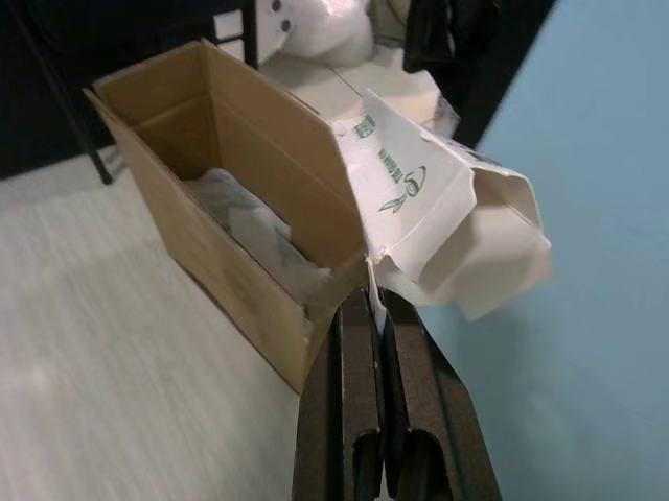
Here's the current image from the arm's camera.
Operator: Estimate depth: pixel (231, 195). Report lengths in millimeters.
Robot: 853 millimeters
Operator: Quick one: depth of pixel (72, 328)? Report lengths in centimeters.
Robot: 80 centimeters
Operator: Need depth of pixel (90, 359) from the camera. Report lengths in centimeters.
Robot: 77 centimeters
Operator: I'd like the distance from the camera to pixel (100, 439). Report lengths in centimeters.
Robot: 70 centimeters
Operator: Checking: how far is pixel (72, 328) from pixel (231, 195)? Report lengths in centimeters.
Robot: 39 centimeters
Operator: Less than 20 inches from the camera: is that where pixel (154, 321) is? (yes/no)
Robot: no
